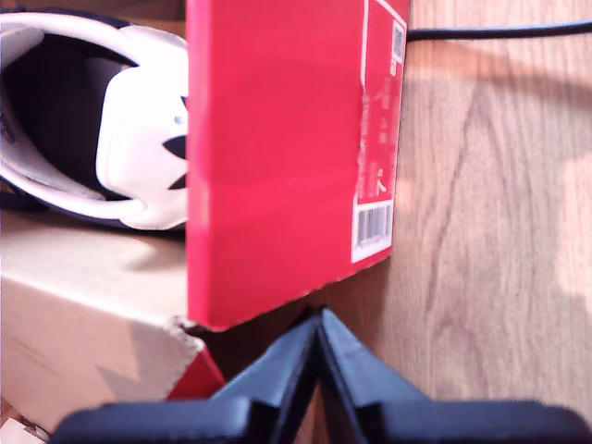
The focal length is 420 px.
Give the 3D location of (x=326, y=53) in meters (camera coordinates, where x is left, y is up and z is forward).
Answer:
(-0.005, 0.045, 0.107)

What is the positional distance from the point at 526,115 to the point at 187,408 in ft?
0.488

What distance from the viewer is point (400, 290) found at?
18.0 centimetres

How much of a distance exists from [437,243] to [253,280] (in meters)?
0.102

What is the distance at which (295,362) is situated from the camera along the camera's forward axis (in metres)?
0.094

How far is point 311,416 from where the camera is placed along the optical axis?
19.5cm

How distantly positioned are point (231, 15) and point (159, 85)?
0.247ft

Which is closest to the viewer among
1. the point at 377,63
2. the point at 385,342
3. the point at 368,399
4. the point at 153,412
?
the point at 153,412

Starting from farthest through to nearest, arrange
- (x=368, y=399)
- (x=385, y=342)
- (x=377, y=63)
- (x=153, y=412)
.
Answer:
(x=385, y=342)
(x=377, y=63)
(x=368, y=399)
(x=153, y=412)

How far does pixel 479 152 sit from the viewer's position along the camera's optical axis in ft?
0.525

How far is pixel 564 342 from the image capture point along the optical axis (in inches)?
5.88

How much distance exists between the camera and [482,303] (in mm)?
163

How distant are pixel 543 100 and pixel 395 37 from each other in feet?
0.185

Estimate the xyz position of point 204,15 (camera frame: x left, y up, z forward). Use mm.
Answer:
(18, 38, 74)

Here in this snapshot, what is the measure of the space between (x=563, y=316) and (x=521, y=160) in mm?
58

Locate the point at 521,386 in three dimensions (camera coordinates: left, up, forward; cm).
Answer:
(-8.0, -5.8, 15.7)

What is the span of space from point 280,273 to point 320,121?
0.134 ft

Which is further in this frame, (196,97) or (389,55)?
(389,55)

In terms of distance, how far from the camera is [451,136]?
165 mm

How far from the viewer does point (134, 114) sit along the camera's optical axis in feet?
0.453

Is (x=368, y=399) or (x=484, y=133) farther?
(x=484, y=133)

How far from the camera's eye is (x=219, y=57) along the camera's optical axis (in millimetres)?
77
